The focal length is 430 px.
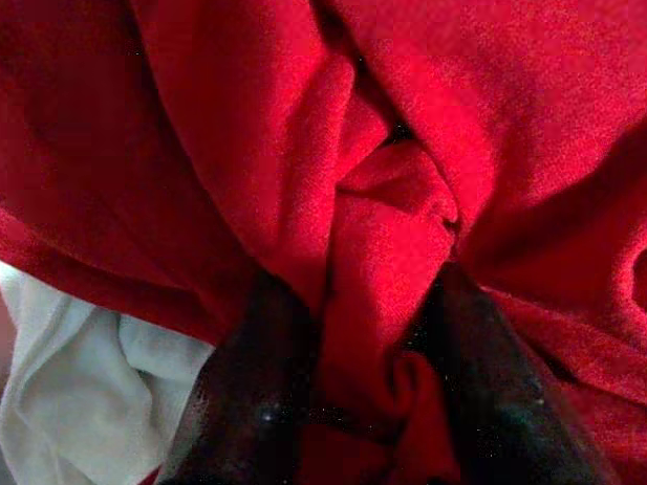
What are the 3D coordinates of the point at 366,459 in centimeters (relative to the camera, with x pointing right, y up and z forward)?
(0.7, -3.4, 6.6)

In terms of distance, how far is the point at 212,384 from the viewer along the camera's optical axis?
2.35 inches

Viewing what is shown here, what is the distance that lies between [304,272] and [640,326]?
6.5 centimetres

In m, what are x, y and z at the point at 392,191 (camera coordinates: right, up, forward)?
(0.012, 0.009, 0.073)

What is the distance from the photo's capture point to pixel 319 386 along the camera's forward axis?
0.230ft

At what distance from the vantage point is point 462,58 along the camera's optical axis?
0.066 metres

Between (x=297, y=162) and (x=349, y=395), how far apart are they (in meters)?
0.038

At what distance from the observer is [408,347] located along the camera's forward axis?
0.071 m

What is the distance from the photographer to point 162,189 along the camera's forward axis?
8.1 cm

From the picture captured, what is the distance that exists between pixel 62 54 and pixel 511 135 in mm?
82

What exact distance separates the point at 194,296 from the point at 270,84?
5.6 centimetres

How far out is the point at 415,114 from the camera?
7.0cm

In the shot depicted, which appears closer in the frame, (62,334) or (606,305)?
(606,305)

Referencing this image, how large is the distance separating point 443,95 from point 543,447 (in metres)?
0.054

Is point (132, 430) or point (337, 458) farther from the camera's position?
point (132, 430)

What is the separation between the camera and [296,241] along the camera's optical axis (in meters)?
0.066

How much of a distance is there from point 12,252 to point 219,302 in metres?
0.053

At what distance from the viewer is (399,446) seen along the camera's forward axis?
64 mm

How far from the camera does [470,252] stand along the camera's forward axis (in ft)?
0.278

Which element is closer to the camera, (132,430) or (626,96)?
(626,96)

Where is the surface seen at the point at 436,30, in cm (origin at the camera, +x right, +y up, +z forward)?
(1.7, 3.2, 6.3)
